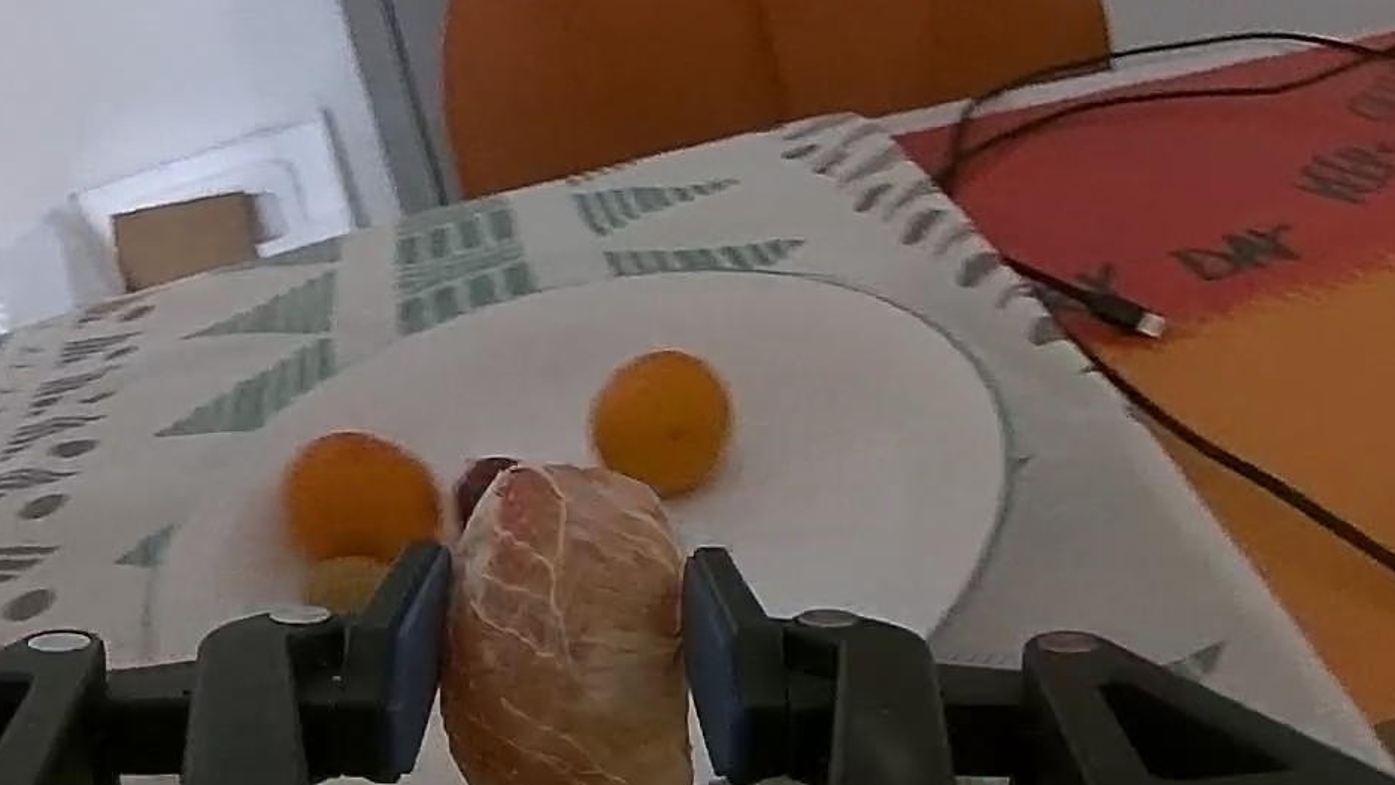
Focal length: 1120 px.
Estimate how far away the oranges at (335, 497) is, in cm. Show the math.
Real size ≈ 4.3 cm
Opposite edges: (279, 499), (439, 496)
Size in the image = √((439 - 279)² + (499 - 496)²) = 160 px
Depth = focal length × real size / size in the image = 1120 × 4.3 / 160 = 30.1 cm
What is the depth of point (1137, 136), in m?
0.465
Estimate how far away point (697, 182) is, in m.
0.512
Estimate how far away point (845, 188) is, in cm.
45.2
